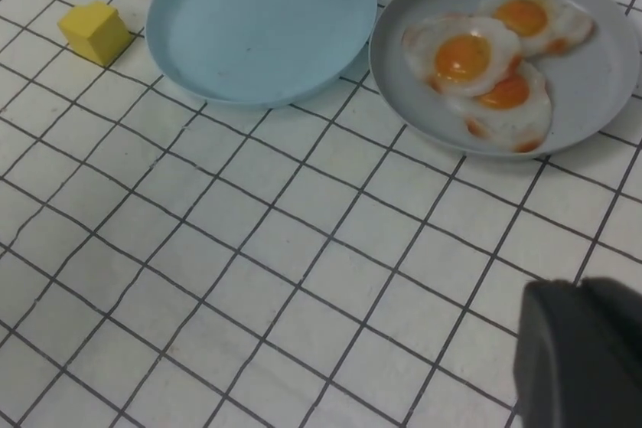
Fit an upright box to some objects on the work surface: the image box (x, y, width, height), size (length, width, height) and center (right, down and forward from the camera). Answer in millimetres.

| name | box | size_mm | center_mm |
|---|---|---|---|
| yellow block | [58, 1, 75, 66] | [39, 38, 36] | [-182, -145, 549] |

